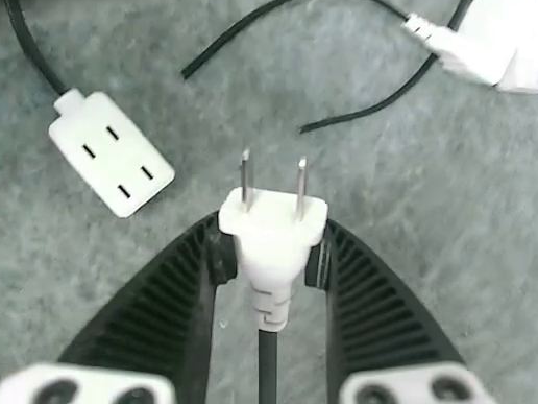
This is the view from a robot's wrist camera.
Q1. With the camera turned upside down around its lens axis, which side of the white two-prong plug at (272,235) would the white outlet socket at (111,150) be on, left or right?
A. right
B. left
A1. A

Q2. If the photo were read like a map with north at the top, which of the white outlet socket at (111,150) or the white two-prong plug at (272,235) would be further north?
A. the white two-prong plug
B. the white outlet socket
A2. B

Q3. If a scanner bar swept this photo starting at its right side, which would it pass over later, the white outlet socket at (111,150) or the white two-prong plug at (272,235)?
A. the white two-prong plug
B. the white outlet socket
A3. B

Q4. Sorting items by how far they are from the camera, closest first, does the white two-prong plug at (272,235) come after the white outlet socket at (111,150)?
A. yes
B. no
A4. B

